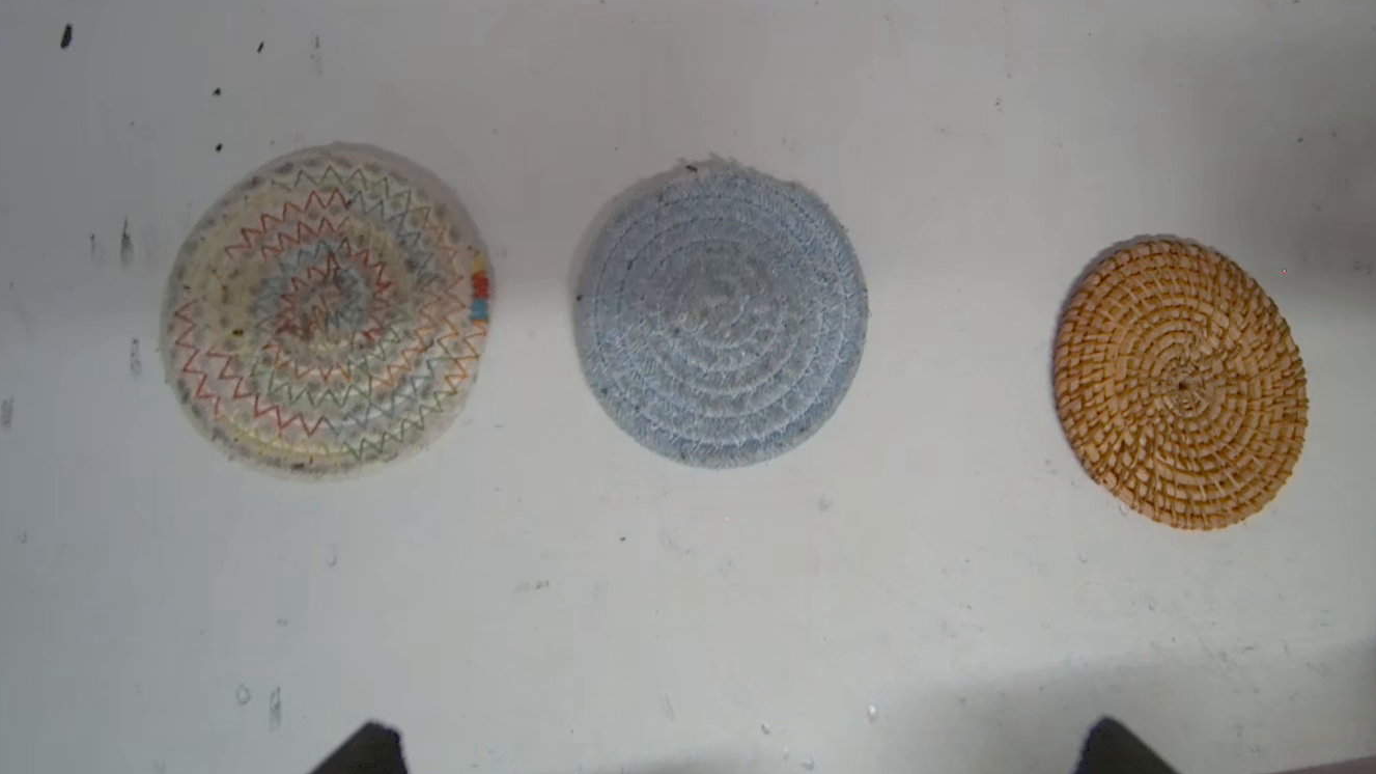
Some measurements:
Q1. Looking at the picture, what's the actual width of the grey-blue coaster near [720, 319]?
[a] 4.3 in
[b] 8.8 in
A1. a

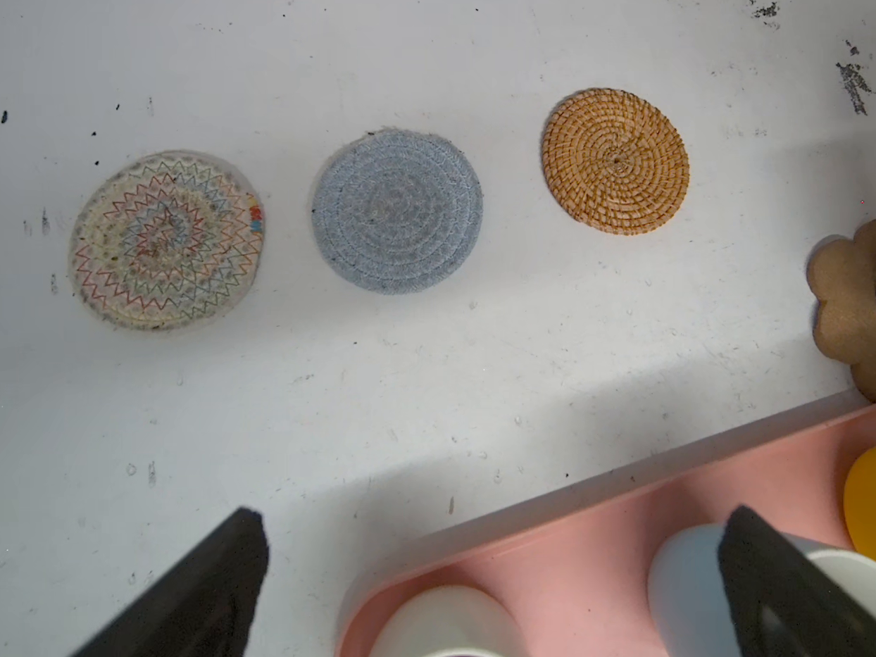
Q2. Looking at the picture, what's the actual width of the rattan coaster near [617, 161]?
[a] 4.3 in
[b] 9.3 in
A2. a

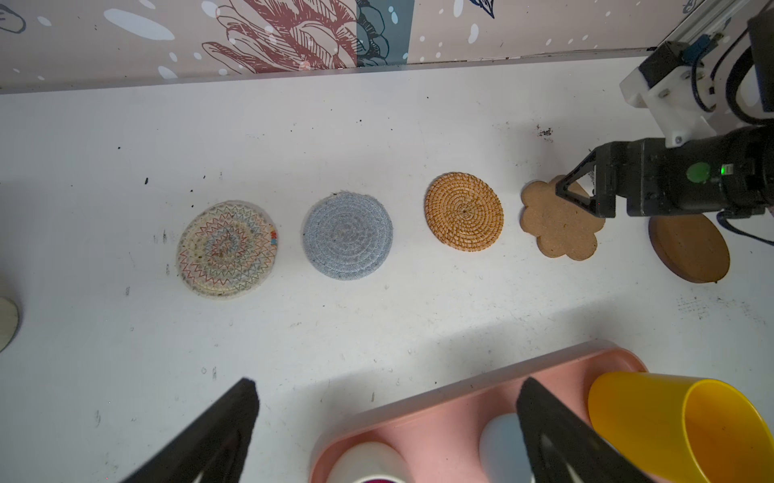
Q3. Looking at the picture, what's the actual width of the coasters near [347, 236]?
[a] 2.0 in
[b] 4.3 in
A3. b

